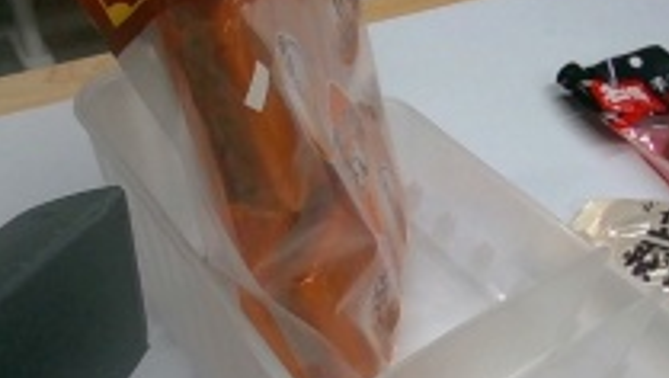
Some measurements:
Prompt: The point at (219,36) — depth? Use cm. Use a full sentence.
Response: Measured from the camera, the point at (219,36) is 15.3 cm away.

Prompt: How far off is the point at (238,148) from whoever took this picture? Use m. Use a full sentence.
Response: The point at (238,148) appears at a camera distance of 0.163 m.

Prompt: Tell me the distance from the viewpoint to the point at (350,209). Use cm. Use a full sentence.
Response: The point at (350,209) has a depth from the camera of 20.7 cm.

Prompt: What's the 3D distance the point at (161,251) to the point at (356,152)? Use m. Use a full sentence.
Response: The point at (161,251) and the point at (356,152) sit about 0.072 m from each other.

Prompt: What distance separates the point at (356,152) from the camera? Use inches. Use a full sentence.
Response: The point at (356,152) is at a depth of 9.5 in.

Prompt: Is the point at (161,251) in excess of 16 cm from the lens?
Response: yes

